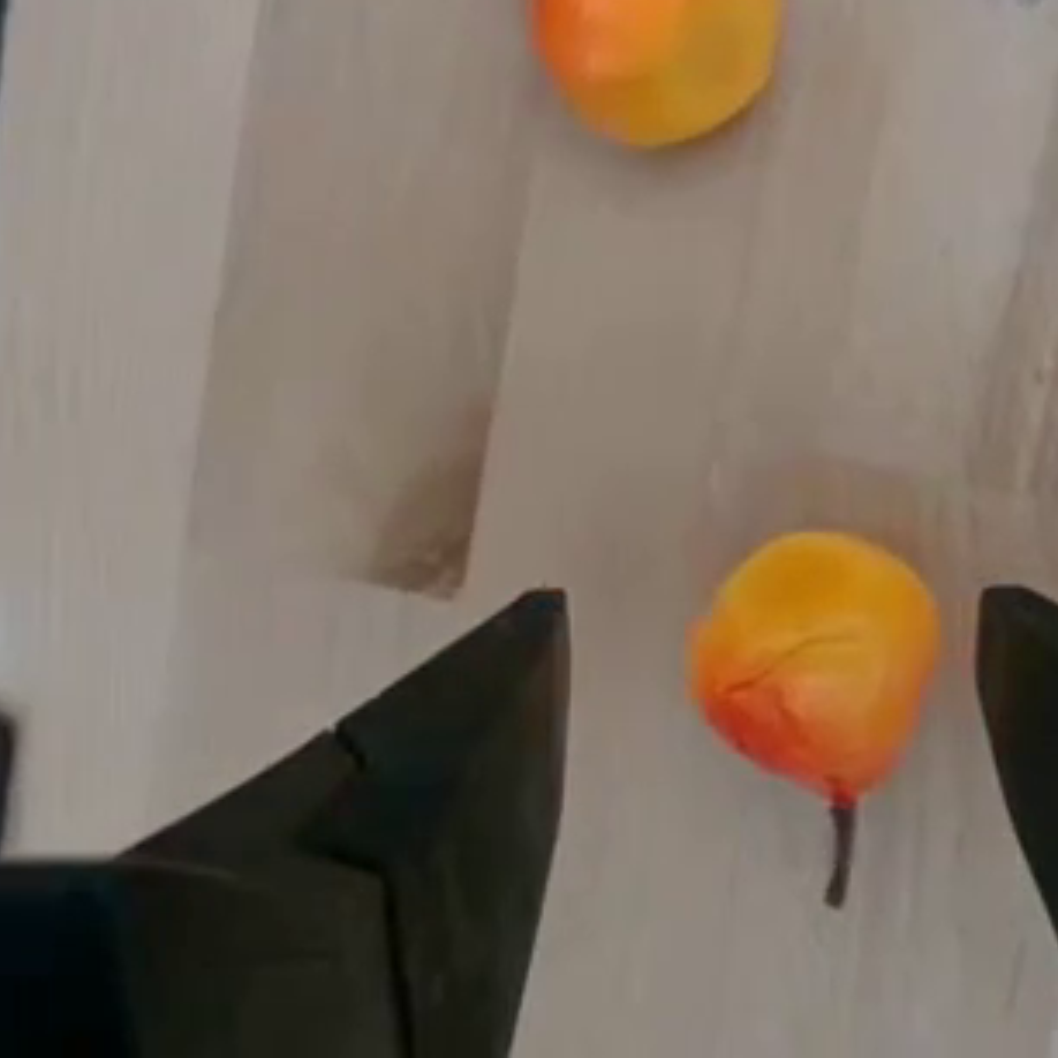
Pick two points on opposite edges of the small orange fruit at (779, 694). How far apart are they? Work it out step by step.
Real span ≈ 2.7 cm
Edge pixels: (692, 660), (904, 744)
Apparent span = √((904 − 692)² + (744 − 660)²) = 228 px
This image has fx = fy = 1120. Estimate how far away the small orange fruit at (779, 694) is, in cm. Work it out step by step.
Distance = focal length × real span / apparent span = 1120 × 2.7 / 228 = 13.3 cm
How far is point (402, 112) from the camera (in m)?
0.161
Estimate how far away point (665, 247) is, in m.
0.154
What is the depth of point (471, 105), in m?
0.159
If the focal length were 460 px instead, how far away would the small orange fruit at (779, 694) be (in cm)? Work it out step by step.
Distance = focal length × real span / apparent span = 460 × 2.7 / 228 = 5.4 cm
